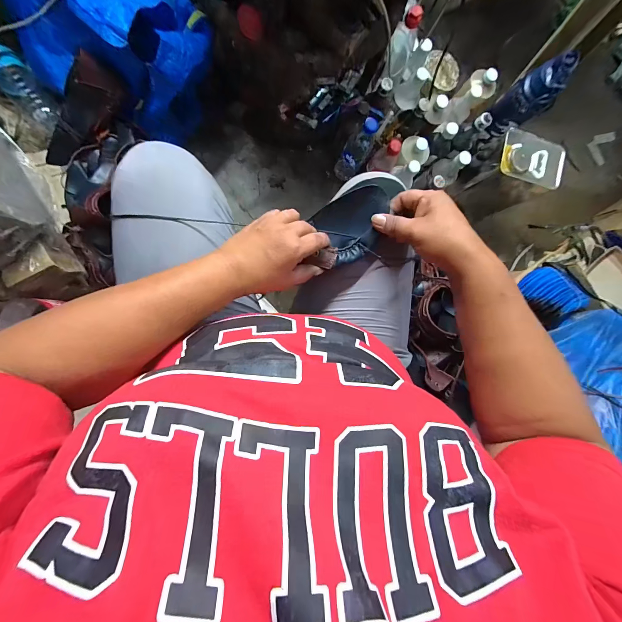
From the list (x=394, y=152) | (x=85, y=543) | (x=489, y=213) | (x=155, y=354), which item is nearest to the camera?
(x=85, y=543)

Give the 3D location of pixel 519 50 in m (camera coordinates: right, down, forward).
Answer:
(0.678, -0.844, 0.936)

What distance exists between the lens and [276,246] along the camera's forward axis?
307mm

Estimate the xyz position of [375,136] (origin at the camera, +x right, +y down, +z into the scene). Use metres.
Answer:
(0.157, -0.424, 0.698)

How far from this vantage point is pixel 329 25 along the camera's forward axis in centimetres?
50.2

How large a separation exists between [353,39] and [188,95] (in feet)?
1.388

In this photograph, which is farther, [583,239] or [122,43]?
[583,239]

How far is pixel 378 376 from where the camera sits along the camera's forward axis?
0.212 m

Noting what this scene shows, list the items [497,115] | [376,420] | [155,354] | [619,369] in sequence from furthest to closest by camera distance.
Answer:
[497,115] > [619,369] > [155,354] > [376,420]

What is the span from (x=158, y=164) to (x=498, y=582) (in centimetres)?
44.3

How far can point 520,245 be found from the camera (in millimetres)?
926

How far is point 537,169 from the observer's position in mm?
664

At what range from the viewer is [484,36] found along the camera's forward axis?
0.867 m

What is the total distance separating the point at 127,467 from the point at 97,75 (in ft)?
2.586

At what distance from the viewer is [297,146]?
2.606 feet

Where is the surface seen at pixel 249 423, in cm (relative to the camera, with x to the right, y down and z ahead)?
(-3.5, 6.5, 16.5)

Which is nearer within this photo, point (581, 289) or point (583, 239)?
point (581, 289)

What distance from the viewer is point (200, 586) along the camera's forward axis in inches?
4.71

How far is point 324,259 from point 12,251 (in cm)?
55.3

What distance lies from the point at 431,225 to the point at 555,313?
53.0 cm

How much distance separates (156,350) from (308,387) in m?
0.159

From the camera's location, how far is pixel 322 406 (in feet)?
0.590
